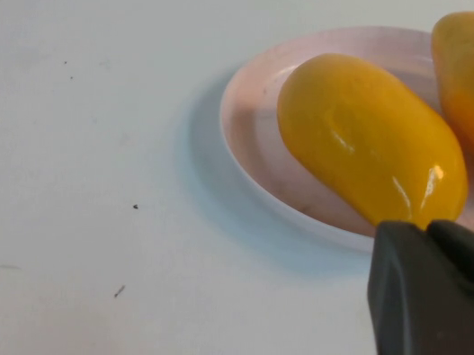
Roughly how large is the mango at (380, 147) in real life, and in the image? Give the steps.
Physical span ≈ 10.8 cm
Edge pixels: (292, 73), (458, 214)
Span in the image = sqrt((458 - 292)^2 + (214 - 73)^2) = 218 px
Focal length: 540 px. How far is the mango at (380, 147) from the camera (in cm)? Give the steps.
Depth = focal length * physical span / span in the image = 540 * 10.8 / 218 = 26.8 cm
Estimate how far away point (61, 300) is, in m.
0.251
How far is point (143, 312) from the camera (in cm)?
24.4
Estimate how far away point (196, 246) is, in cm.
26.9
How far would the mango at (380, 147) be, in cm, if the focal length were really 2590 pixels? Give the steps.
Depth = focal length * physical span / span in the image = 2590 * 10.8 / 218 = 128.3 cm
